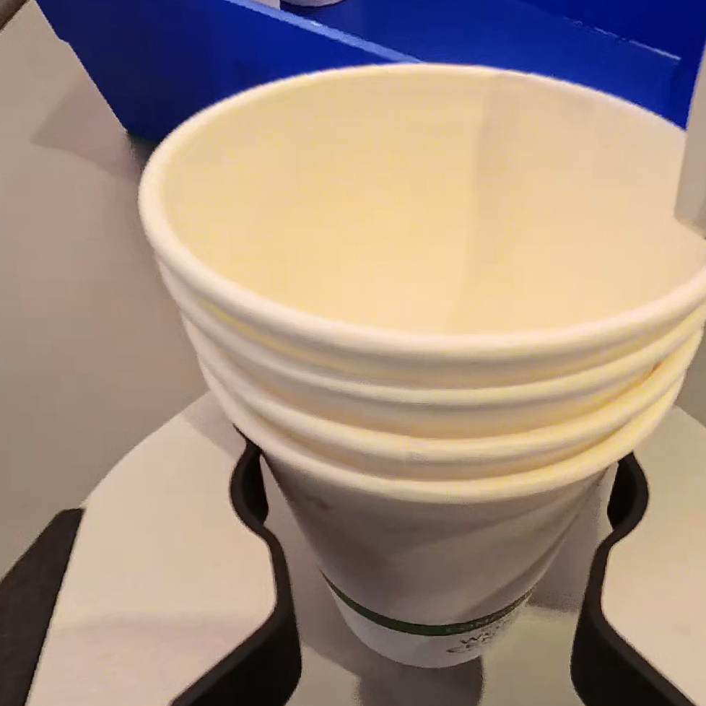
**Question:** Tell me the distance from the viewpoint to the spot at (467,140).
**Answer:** 12.1 cm

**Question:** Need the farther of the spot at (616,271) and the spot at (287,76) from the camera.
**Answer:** the spot at (287,76)

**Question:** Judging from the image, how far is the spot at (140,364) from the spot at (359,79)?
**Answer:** 18.7 cm

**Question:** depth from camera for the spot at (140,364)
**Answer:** 27.1 cm

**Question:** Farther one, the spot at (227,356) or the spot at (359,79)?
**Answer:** the spot at (359,79)

